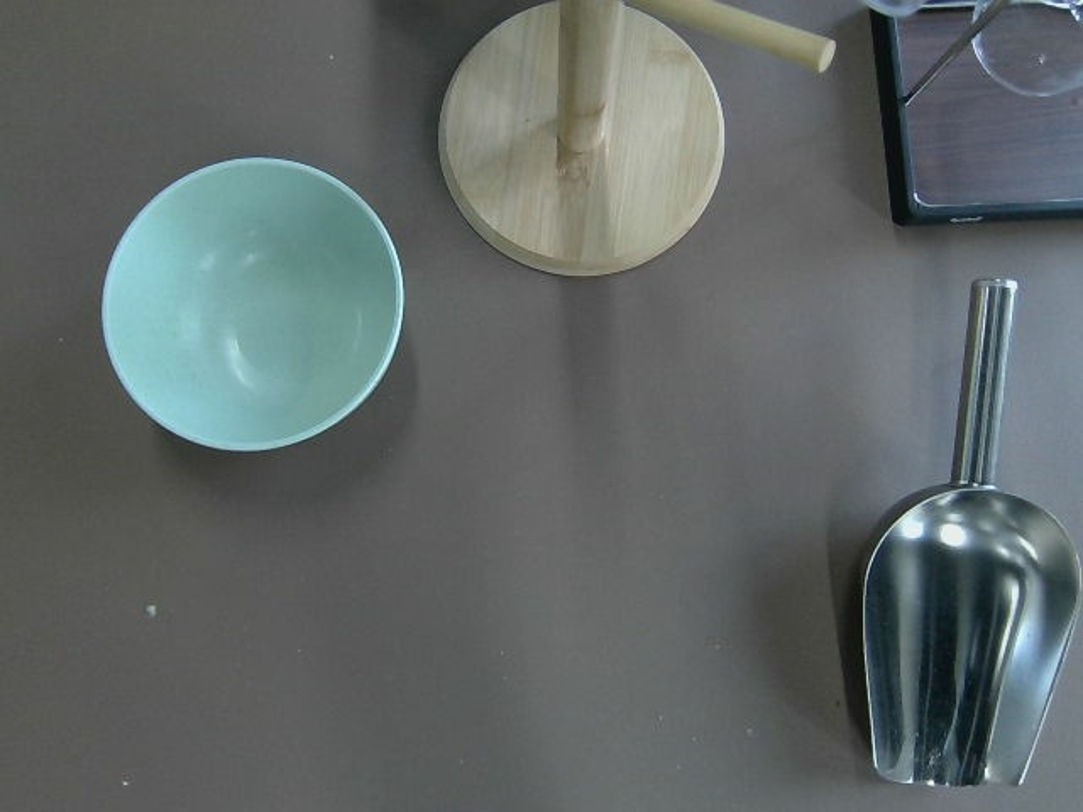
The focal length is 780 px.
1. Looking at the pale green bowl at (256,303), how wide is it? Answer in a sentence.
The pale green bowl at (256,303) is roughly 13.4 cm across.
2. How far back from the lens is the pale green bowl at (256,303)? Answer in a sentence.
The camera is separated from the pale green bowl at (256,303) by 39.4 cm.
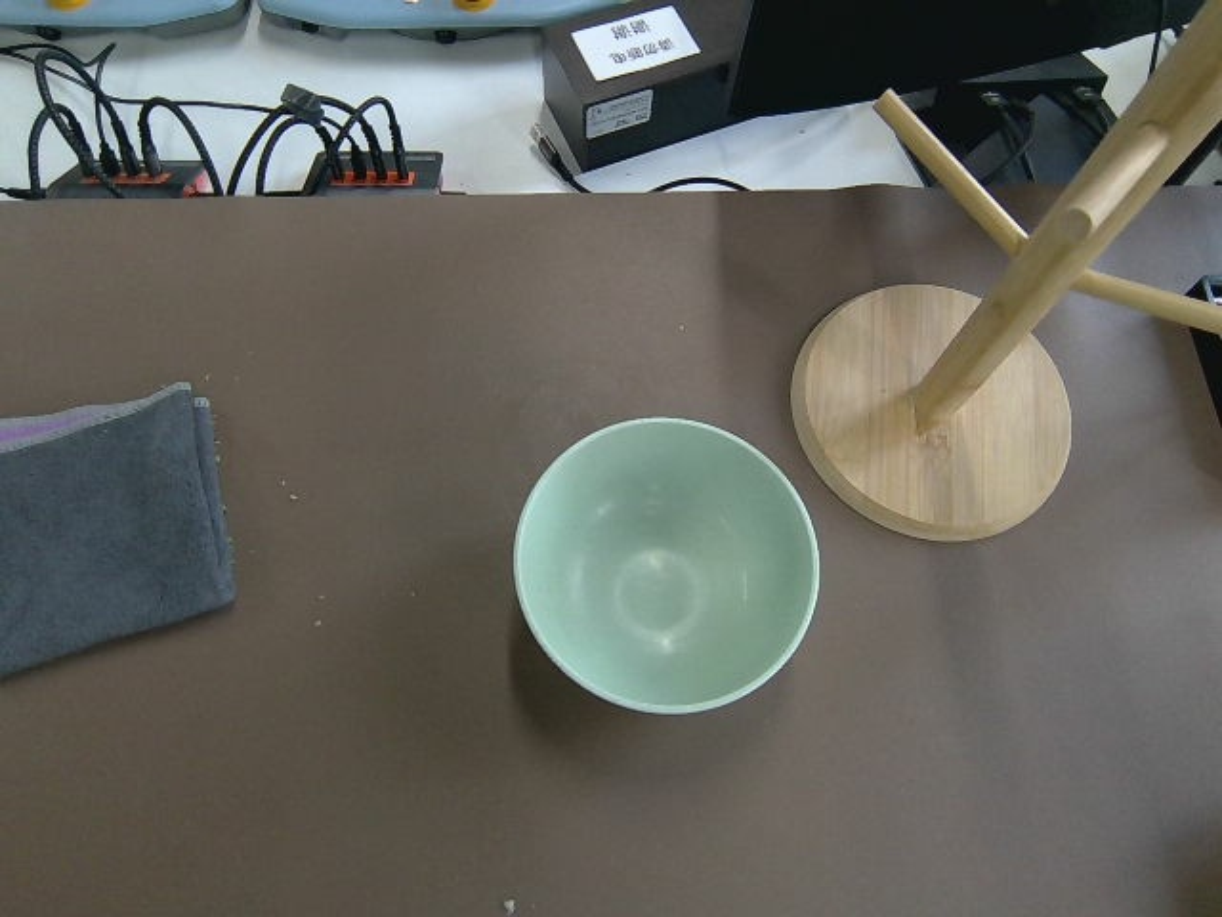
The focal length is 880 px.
3. Looking at the green bowl at (665,572), how wide is it? Answer in a sentence.
The green bowl at (665,572) is roughly 13.3 cm across.
4. How far back from the lens is the green bowl at (665,572)? Answer in a sentence.
The camera is separated from the green bowl at (665,572) by 43.0 cm.
